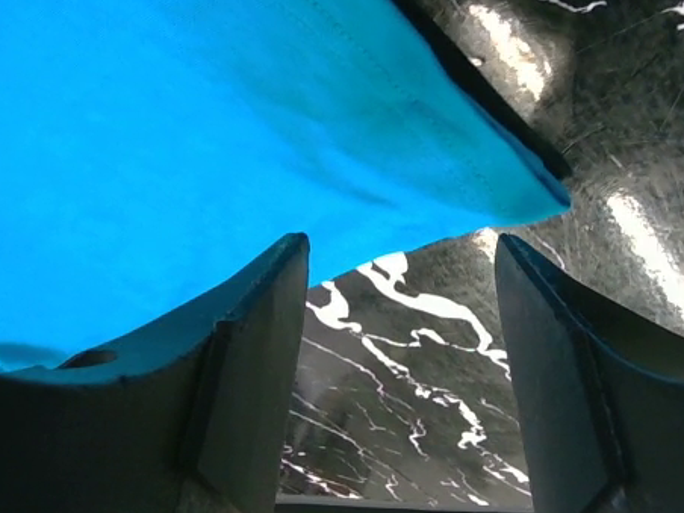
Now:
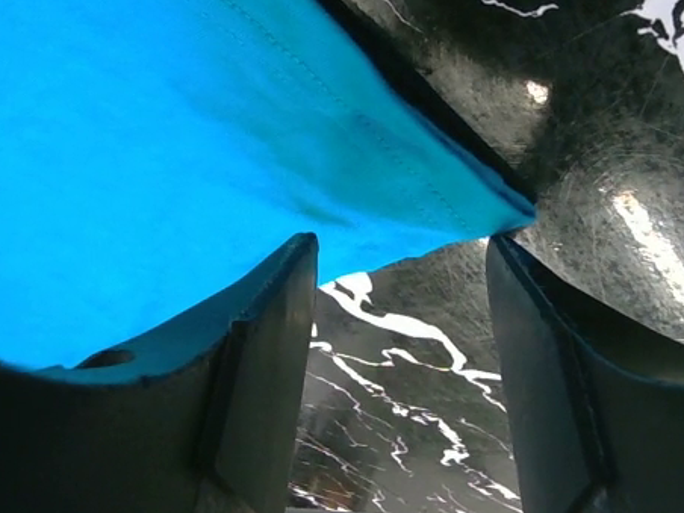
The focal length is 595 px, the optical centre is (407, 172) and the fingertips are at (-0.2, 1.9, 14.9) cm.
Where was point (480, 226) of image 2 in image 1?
[517, 209]
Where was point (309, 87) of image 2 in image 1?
[370, 73]
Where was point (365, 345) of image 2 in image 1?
[395, 326]
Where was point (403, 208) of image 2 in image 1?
[447, 189]
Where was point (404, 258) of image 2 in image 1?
[443, 238]
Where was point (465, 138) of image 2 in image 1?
[512, 123]
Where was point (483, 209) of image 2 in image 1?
[521, 193]
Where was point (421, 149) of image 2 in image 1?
[470, 133]
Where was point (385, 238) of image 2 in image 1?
[426, 219]
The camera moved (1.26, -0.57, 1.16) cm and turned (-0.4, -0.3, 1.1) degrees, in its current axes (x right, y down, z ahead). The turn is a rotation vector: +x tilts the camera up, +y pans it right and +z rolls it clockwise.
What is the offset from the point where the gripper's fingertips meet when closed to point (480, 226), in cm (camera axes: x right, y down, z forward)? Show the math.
Match in image 1: (517, 209)
Lens distortion: small
With the camera's turn undone = (517, 209) rotated by (0.4, 0.3, -1.1) degrees = (521, 203)
Parallax in x = 521 - 480 = 41 px
Pixels from centre = 521 - 407 = 114 px
Depth = (focal length × move right - pixels from centre × move ahead) / parallax = (595 × 1.26 - 114 × 1.16) / 41 = (749.7 - 132.24) / 41 = 617.46 / 41 = 15.1 cm
Right of the camera = (x - centre x) × depth / focal length = (480 - 407) × 15.1 / 595 = 1.9 cm
Down from the camera = (y - centre y) × depth / focal length = (226 - 172) × 15.1 / 595 = 1.4 cm
From the fingertips = (right, down, depth) - fingertips = (1.9, 1.4, 15.1) - (-0.2, 1.9, 14.9) = (2.1, -0.5, 0.2) cm
Is that point where the fingertips would close? maybe
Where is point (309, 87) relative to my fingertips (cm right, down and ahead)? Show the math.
Match in image 1: (370, 73)
Lens distortion: small
With the camera's turn undone = (370, 73) rotated by (0.4, 0.3, -1.1) degrees = (371, 69)
Parallax in x = 371 - 309 = 62 px
Pixels from centre = 371 - 407 = -36 px
Depth = (focal length × move right - pixels from centre × move ahead) / parallax = (595 × 1.26 - (-36) × 1.16) / 62 = (749.7 - (-41.76)) / 62 = 791.46 / 62 = 12.8 cm
Right of the camera = (x - centre x) × depth / focal length = (309 - 407) × 12.8 / 595 = -2.1 cm
Down from the camera = (y - centre y) × depth / focal length = (87 - 172) × 12.8 / 595 = -1.8 cm
From the fingertips = (right, down, depth) - fingertips = (-2.1, -1.8, 12.8) - (-0.2, 1.9, 14.9) = (-1.9, -3.7, -2.1) cm
Is that point where the fingertips would close? no
